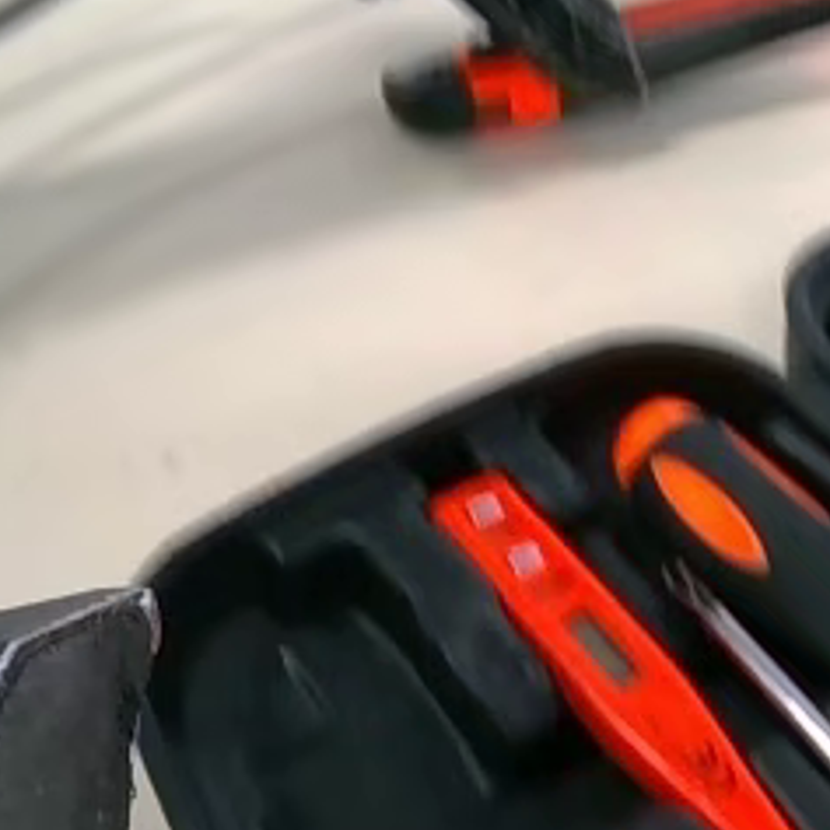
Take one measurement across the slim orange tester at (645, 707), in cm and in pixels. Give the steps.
True size ≈ 1.8 cm
Edge pixels: (600, 743), (686, 676)
Size in pixels = sqrt((686 - 600)^2 + (743 - 676)^2) = 109 px
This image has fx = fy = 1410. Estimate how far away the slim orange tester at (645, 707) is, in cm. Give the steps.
Distance from the camera = focal length * true size / size in pixels = 1410 * 1.8 / 109 = 23.3 cm
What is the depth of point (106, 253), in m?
0.35
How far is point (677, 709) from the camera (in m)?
0.23
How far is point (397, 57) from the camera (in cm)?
40.7
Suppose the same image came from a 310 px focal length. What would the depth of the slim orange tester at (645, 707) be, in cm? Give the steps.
Distance from the camera = focal length * true size / size in pixels = 310 * 1.8 / 109 = 5.1 cm
